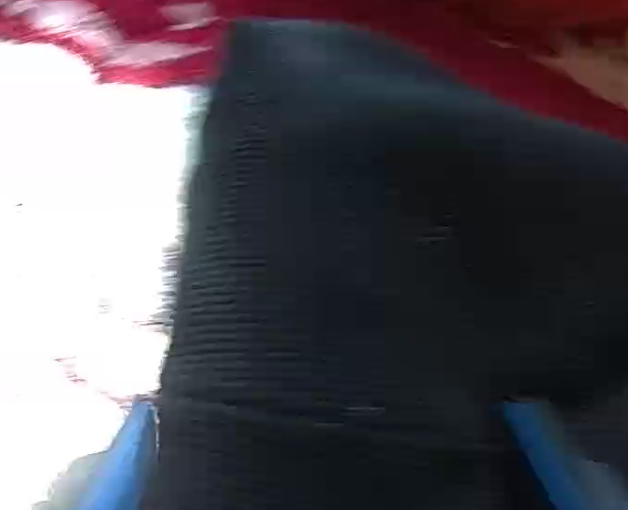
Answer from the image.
Prompt: 0.23 m: is point <193, 114> farther than that from the camera?
Response: No

Prompt: Find the depth of point <281, 310>.
Response: Roughly 0.113 m

Prompt: distance from camera to point <81, 47>?
Response: Roughly 0.171 m

Prompt: How far away does point <528, 135> sit from the point where this was shot?
Response: Roughly 0.131 m

Prompt: Is point <1, 346> out past 0.23 m from the camera?
Response: No

Prompt: is point <33, 359> further away than 0.2 m from cam
Response: No

